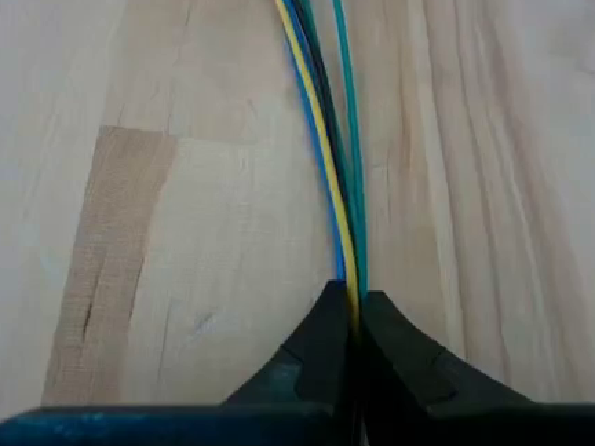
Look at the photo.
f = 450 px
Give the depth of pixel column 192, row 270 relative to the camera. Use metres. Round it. 0.09 m
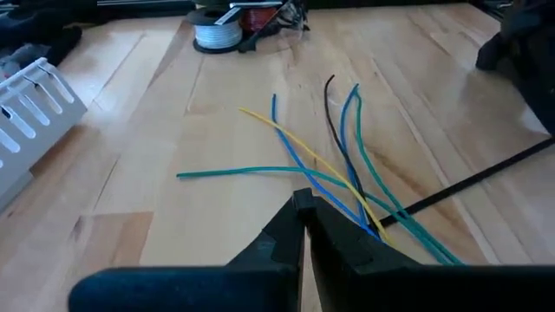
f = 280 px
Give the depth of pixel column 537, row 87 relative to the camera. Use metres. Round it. 0.20 m
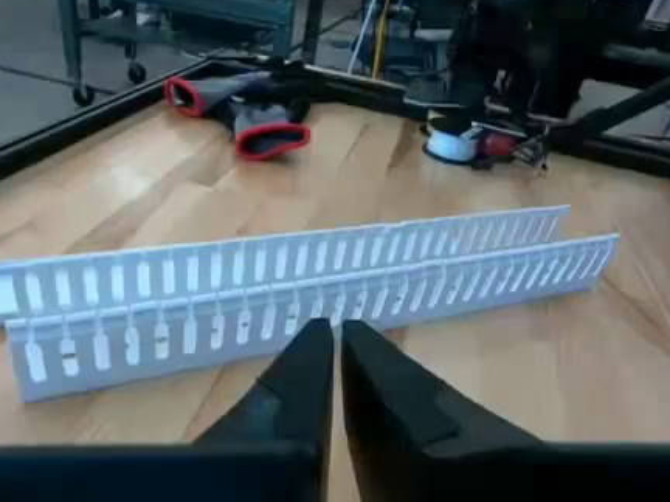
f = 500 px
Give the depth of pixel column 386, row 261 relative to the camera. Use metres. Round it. 0.37 m
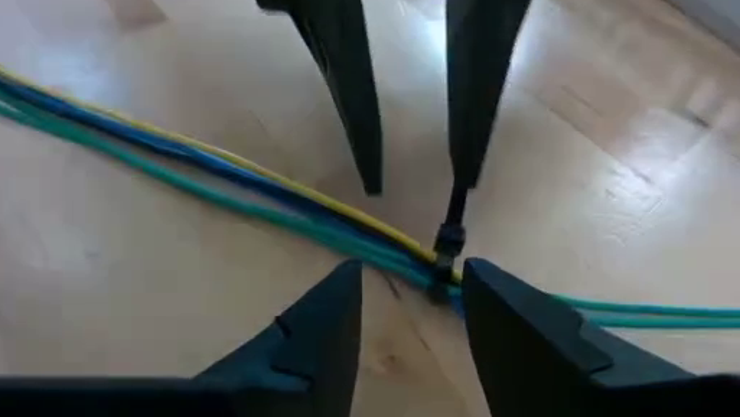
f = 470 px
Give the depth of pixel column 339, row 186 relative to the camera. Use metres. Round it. 0.15 m
